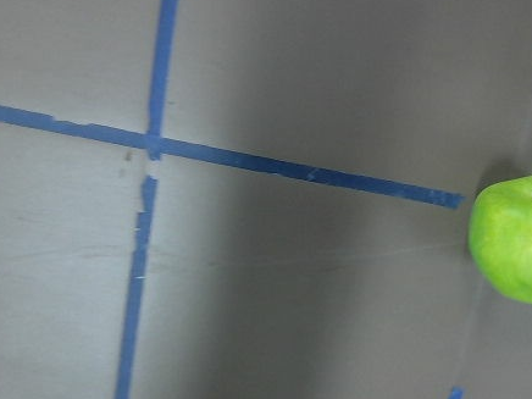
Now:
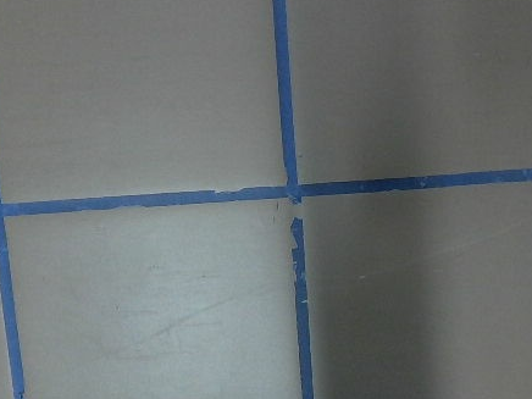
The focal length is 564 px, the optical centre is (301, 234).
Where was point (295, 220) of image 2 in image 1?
[148, 179]
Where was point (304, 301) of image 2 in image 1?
[140, 277]
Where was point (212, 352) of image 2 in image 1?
[17, 309]
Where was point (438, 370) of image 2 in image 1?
[278, 388]
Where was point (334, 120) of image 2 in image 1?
[223, 70]
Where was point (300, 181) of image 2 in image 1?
[164, 133]
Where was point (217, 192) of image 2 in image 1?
[57, 119]
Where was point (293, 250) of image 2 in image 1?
[138, 214]
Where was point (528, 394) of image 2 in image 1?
out of view
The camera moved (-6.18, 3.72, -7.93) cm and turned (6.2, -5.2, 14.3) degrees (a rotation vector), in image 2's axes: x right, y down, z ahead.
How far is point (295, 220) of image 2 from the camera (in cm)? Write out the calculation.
In image 1: (148, 179)
Lens distortion: small
Without the rotation = (148, 179) rotated by (-6.2, 5.2, -14.3) degrees = (200, 272)
Disparity in x = 200 - 295 = -95 px
Pixels from centre = 200 - 301 = -101 px
Depth = (focal length · move right - pixels from centre · move ahead) / disparity = (564 · (-6.18) - (-101) · (-7.93)) / (-95) = (-3485.52 - 800.93) / (-95) = -4286.45 / (-95) = 45.1 cm
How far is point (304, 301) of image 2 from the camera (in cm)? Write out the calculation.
In image 1: (140, 277)
Lens distortion: small
Without the rotation = (140, 277) rotated by (-6.2, 5.2, -14.3) degrees = (214, 369)
Disparity in x = 214 - 304 = -90 px
Pixels from centre = 214 - 301 = -87 px
Depth = (focal length · move right - pixels from centre · move ahead) / disparity = (564 · (-6.18) - (-87) · (-7.93)) / (-90) = (-3485.52 - 689.91) / (-90) = -4175.43 / (-90) = 46.4 cm
